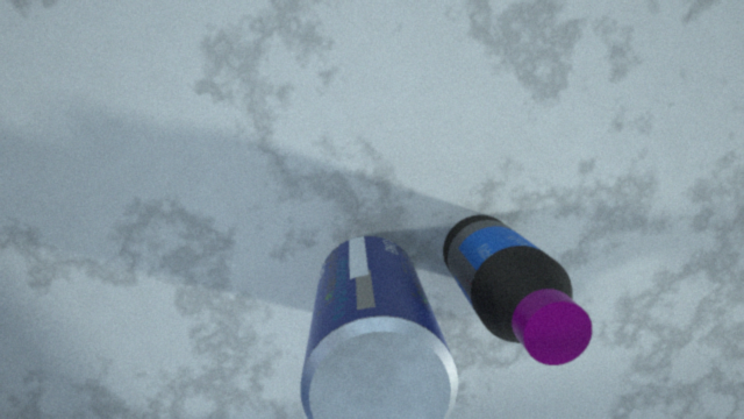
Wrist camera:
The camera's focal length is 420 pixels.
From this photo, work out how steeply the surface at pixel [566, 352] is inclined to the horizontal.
0 degrees
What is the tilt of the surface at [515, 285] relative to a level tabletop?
63 degrees
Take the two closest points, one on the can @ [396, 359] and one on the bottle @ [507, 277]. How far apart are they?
0.021 metres
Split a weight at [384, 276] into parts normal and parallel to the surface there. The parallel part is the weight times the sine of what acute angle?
90 degrees
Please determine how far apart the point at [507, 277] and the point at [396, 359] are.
0.069 metres
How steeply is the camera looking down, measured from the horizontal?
77 degrees
